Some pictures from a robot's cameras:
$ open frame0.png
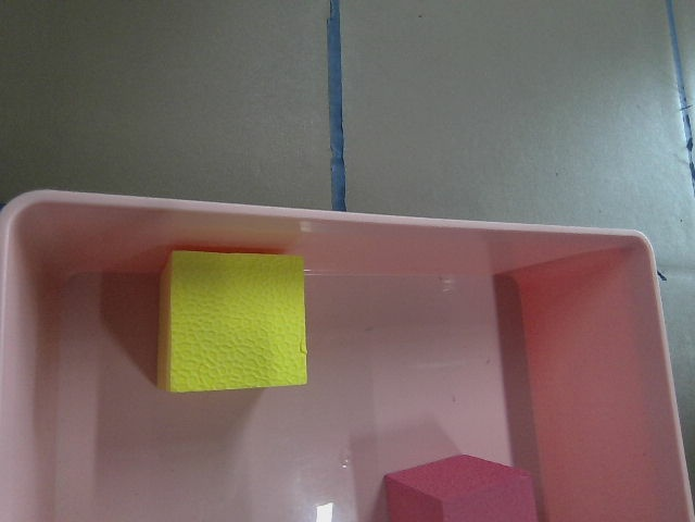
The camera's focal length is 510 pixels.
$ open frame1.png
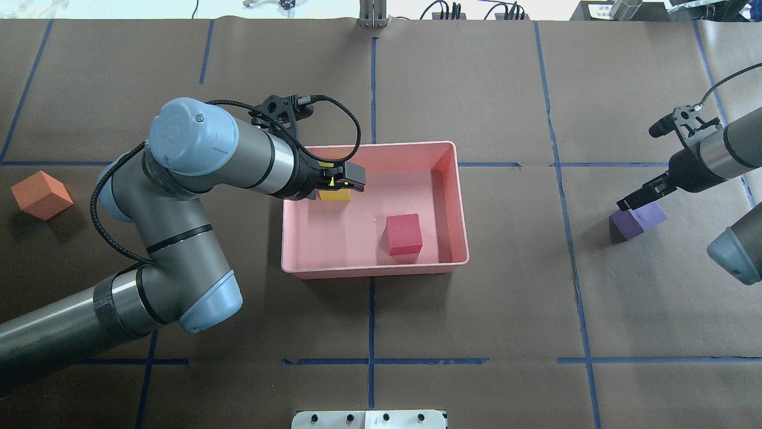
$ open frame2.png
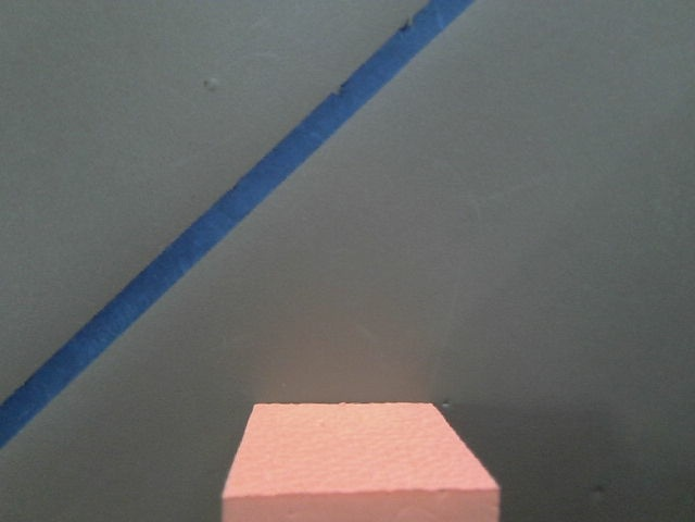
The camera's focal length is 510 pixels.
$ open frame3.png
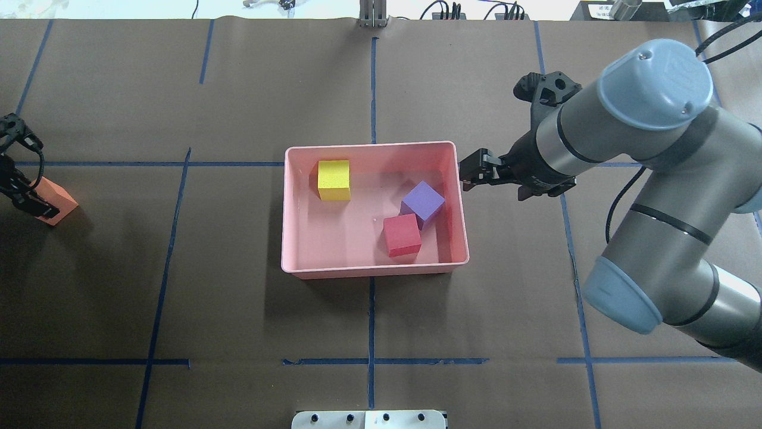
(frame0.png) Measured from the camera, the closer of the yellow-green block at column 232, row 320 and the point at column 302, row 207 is the yellow-green block at column 232, row 320.
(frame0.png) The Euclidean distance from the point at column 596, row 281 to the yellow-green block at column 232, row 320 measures 23.5 centimetres.
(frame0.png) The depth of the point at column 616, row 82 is 48.5 centimetres.
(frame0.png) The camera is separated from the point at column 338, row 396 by 30.7 centimetres.
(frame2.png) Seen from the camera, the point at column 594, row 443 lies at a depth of 17.5 centimetres.
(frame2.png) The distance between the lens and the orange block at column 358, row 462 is 12.1 centimetres.
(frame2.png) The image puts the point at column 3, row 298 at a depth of 15.5 centimetres.
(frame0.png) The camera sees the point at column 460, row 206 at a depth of 37.6 centimetres.
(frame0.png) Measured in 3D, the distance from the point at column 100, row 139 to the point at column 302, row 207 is 12.0 centimetres.
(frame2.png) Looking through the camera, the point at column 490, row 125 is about 16.8 centimetres away.
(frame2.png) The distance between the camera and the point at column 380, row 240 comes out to 16.6 centimetres.
